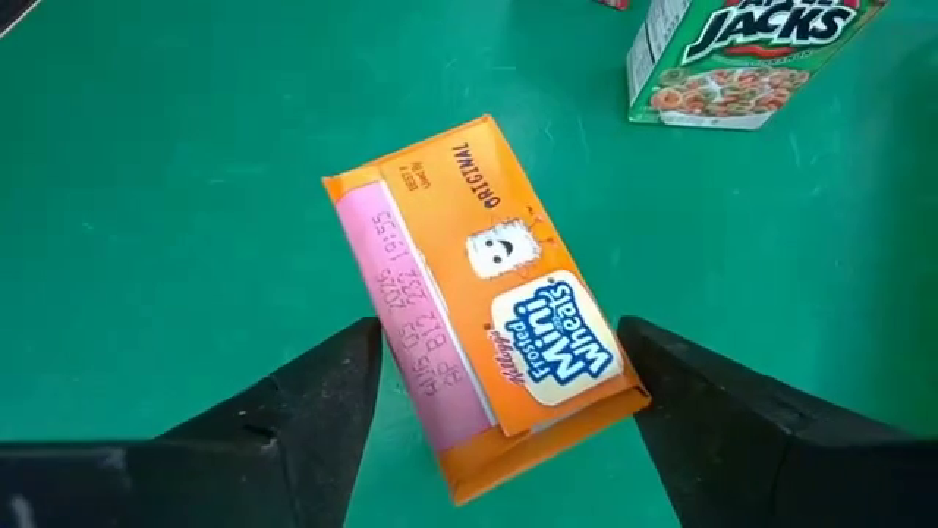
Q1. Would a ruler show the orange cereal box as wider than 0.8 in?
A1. Yes.

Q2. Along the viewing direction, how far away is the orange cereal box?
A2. 3.6 in.

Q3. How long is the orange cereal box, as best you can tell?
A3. 2.7 in.

